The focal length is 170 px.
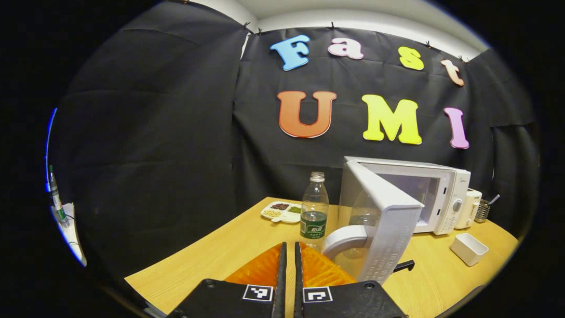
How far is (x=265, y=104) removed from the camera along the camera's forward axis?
2.821 feet

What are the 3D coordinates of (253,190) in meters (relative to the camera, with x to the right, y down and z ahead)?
(-0.164, 0.194, 0.890)

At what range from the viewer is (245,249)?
0.338 m

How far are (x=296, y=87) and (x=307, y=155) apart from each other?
0.438 meters

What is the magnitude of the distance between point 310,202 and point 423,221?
1.258 ft

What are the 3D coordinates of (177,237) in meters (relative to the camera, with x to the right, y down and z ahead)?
(-0.507, 0.397, 0.586)

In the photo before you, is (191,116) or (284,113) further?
(284,113)

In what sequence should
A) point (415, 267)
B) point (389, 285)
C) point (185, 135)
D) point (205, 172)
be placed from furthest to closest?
point (205, 172), point (185, 135), point (415, 267), point (389, 285)

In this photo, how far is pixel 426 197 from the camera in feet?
1.163

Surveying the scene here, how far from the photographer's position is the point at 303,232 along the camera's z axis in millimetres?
334

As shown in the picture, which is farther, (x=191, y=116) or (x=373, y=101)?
(x=373, y=101)

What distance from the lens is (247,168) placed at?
89.0cm

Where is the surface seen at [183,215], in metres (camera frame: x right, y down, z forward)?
(-0.469, 0.280, 0.629)

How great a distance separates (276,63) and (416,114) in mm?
887

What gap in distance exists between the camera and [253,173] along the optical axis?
89.2 centimetres

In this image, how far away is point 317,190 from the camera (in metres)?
0.331

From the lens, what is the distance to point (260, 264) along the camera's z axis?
9.5 cm

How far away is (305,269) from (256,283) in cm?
3.6

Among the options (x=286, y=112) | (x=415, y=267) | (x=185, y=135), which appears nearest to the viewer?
(x=415, y=267)

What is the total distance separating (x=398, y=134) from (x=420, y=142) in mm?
150

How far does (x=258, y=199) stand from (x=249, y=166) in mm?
213

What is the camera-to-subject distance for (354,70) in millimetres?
771
